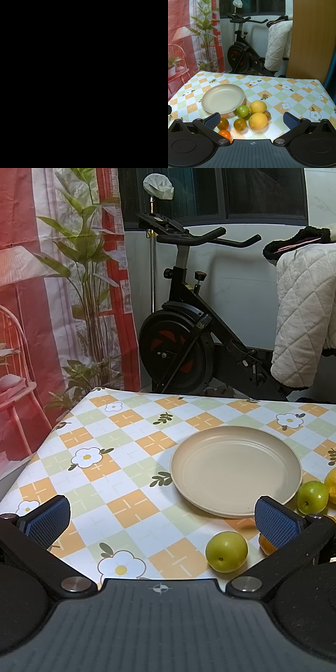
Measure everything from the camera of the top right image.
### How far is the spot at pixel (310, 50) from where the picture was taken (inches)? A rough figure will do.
21 inches

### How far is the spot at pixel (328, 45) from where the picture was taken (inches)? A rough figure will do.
17 inches

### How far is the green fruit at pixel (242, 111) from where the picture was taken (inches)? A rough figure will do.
13 inches

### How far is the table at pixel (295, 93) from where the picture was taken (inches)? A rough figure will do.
18 inches

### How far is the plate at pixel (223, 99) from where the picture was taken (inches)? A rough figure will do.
17 inches

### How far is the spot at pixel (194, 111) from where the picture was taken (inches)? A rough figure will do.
14 inches

